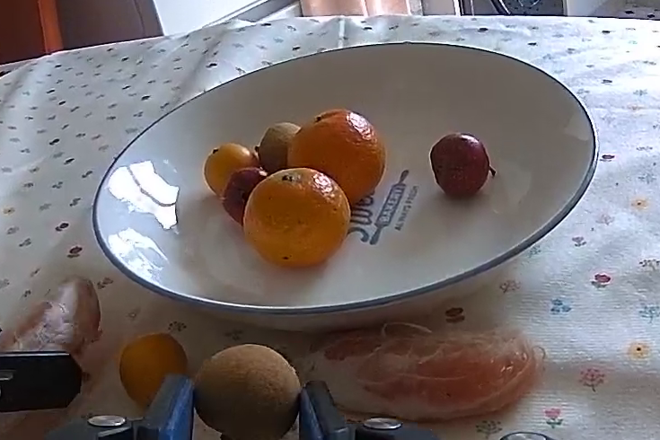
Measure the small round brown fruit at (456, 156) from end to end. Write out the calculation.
Physical span: about 2.6 cm
Opposite edges: (448, 135), (473, 195)
Apparent span = sqrt((473 - 448)^2 + (195 - 135)^2) = 65 px
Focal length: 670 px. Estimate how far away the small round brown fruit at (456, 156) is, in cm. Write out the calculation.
Depth = focal length * physical span / apparent span = 670 * 2.6 / 65 = 26.8 cm
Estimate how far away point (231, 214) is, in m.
0.290
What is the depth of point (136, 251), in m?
0.255
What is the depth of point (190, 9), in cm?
111.3
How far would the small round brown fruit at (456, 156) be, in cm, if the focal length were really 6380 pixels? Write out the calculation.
Depth = focal length * physical span / apparent span = 6380 * 2.6 / 65 = 255.2 cm
